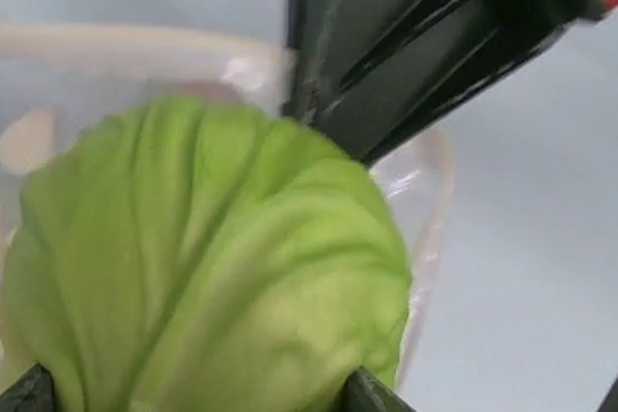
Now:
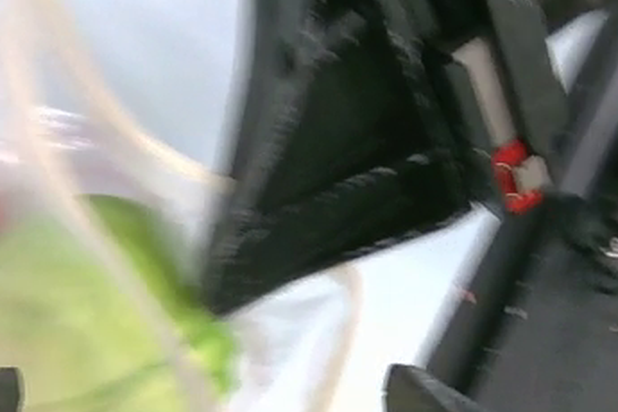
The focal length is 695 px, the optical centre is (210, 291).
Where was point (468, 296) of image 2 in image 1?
out of view
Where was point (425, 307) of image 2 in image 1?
out of view
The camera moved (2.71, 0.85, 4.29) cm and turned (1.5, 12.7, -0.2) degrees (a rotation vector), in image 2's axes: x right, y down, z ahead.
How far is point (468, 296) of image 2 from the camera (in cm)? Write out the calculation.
In image 1: out of view, so can't triangulate
Estimated depth: about 44.2 cm
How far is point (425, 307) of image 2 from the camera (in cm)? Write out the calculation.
In image 1: out of view, so can't triangulate
Estimated depth: about 42.7 cm
